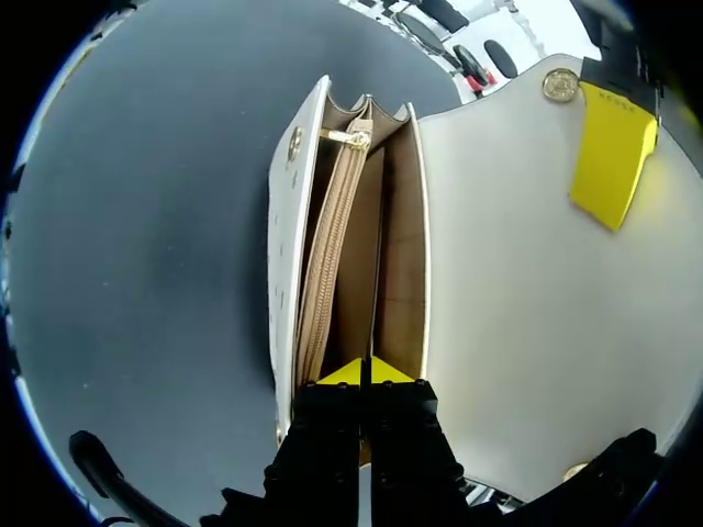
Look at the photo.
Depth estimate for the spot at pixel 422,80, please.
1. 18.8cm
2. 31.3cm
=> 2.
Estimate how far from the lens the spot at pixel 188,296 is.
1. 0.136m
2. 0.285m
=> 1.
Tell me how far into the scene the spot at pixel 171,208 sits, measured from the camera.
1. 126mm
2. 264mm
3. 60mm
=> 1.
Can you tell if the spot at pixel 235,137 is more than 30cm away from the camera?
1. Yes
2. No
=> 2.
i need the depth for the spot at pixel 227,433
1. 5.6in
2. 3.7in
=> 1.
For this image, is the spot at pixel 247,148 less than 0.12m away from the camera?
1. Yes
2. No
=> 2.
